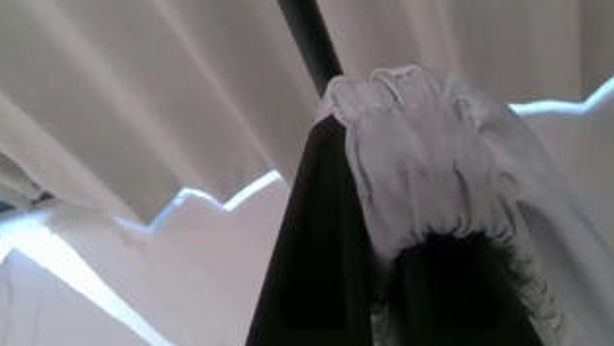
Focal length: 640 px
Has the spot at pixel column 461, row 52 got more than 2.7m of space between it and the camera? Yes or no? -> No.
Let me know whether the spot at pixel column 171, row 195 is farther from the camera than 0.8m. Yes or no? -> Yes.
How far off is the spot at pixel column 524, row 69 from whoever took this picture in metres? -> 1.29m.
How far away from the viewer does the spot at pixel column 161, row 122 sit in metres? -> 1.32m.
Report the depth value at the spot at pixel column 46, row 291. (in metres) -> 1.56m.
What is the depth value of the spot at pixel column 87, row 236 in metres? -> 1.61m.
